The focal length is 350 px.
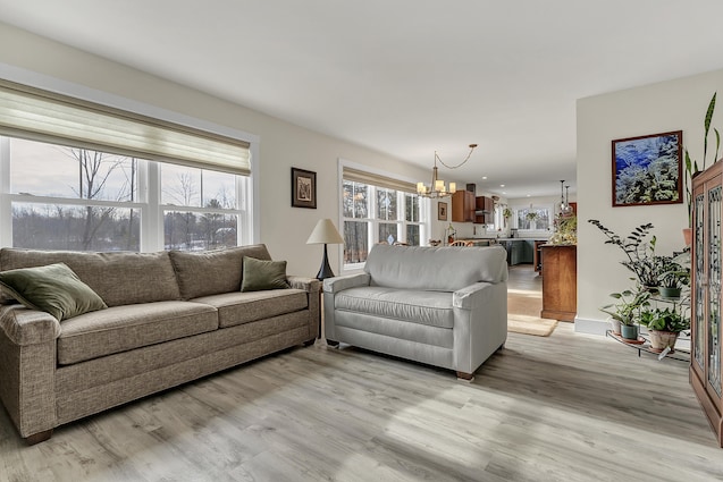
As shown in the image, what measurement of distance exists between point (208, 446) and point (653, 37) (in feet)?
12.4

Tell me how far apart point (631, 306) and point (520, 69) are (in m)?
2.22

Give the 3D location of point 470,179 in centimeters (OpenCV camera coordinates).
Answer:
(272, -153, 880)

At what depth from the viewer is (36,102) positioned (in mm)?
2501

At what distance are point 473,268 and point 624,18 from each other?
1932mm

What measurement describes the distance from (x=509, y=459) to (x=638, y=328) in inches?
85.0

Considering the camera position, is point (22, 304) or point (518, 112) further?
point (518, 112)

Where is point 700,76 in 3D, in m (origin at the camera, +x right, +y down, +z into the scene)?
(2.96, -1.44, 3.08)

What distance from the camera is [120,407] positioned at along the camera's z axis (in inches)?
81.2

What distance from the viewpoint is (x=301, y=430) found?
179 centimetres

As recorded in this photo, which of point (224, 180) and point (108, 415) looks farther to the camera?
point (224, 180)

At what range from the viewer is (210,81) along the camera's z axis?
3.22 m

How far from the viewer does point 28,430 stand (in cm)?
166

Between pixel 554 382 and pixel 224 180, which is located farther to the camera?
pixel 224 180

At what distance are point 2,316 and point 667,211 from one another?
4.86 meters

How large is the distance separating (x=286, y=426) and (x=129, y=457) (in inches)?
27.4

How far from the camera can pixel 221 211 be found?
376cm

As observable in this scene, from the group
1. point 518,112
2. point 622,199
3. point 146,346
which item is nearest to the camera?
point 146,346

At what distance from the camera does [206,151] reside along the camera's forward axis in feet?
11.5

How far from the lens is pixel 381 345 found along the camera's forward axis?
2.76 meters

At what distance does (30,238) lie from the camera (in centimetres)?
260

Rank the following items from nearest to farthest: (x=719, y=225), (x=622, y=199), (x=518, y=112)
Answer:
(x=719, y=225) < (x=622, y=199) < (x=518, y=112)

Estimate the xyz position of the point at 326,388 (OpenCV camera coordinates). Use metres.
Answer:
(-0.23, 0.95, 2.28)
